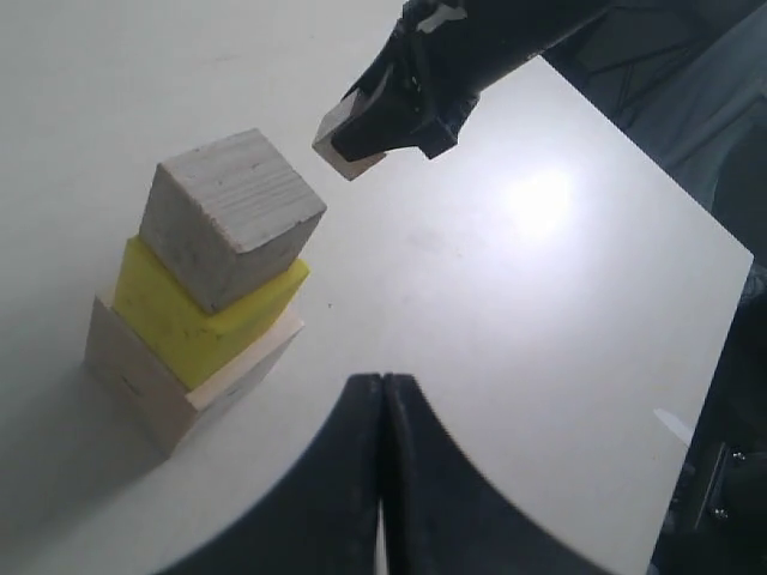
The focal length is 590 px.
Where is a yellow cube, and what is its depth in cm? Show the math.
Position in the image: (195, 342)
Edge pixels: (113, 306), (268, 327)
Size in pixels = √((268 − 113)² + (327 − 306)²) = 156 px
Real size ≈ 7.7 cm
Distance = focal length × real size ÷ size in pixels = 590 × 7.7 ÷ 156 = 29.1 cm
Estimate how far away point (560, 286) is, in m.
0.59
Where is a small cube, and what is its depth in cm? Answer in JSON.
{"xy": [230, 215], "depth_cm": 22.8}
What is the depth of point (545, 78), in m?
0.82
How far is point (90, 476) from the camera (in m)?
0.33
